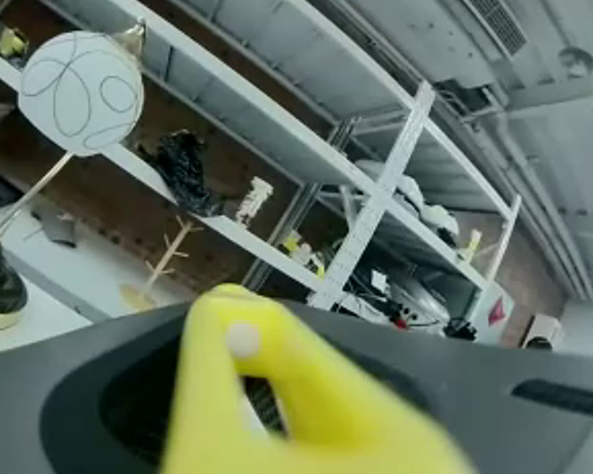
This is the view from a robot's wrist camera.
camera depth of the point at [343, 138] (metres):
1.82
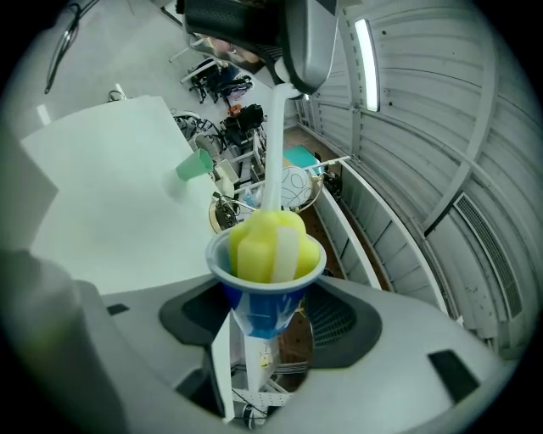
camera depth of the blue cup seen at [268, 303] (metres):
0.06
